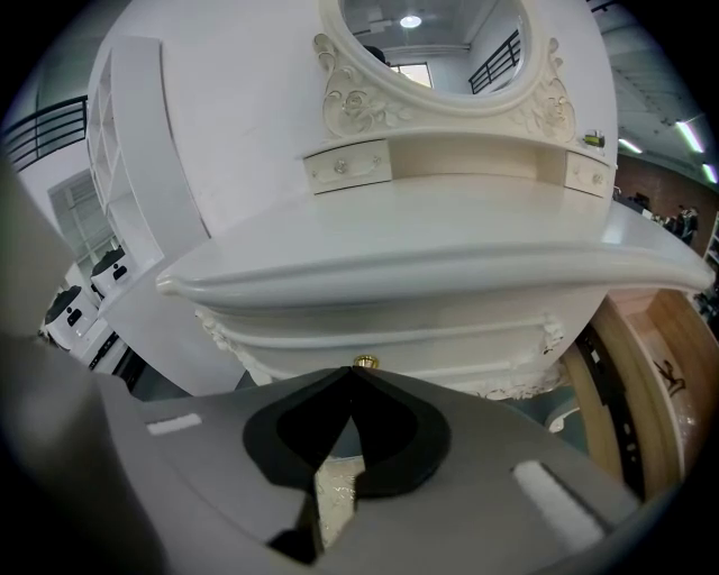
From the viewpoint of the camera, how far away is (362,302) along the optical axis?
6.9 centimetres

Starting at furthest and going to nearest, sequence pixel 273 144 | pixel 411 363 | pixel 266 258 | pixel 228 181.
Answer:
pixel 228 181
pixel 273 144
pixel 411 363
pixel 266 258

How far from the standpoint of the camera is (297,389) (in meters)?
0.07

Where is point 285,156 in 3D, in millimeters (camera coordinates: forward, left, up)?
(406, 209, 375)

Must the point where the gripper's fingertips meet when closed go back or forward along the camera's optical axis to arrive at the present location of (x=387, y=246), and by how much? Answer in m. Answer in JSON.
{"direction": "back", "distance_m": 0.040}

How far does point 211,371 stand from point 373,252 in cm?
105.0

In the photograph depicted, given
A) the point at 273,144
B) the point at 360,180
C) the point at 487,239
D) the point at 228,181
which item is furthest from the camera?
the point at 228,181

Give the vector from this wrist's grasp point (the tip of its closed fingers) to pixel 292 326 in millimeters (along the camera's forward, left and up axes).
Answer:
(14, 41, 22)

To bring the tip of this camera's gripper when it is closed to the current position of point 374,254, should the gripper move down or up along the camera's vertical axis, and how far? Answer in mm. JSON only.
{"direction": "up", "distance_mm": 65}

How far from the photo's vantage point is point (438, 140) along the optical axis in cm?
26.9

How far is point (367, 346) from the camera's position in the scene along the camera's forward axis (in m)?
0.12

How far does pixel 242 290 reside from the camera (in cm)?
7.7

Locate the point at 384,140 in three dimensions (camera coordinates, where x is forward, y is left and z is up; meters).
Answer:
(0.245, -0.048, 0.254)

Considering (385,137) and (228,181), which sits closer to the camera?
(385,137)

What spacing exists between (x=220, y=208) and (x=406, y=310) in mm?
826

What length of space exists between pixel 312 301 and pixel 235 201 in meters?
0.72

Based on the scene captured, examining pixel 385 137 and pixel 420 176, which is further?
pixel 420 176

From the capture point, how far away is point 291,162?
415 millimetres

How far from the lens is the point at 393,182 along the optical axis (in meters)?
0.28

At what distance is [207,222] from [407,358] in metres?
0.97

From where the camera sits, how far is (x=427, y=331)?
109 millimetres

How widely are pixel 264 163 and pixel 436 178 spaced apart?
0.50m

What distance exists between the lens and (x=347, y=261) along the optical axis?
0.07 metres

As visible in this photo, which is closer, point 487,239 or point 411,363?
point 487,239

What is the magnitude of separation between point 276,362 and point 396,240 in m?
0.15

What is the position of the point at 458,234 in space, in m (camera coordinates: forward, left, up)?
(0.065, -0.044, 0.022)

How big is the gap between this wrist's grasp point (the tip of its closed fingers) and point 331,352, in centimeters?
2.6
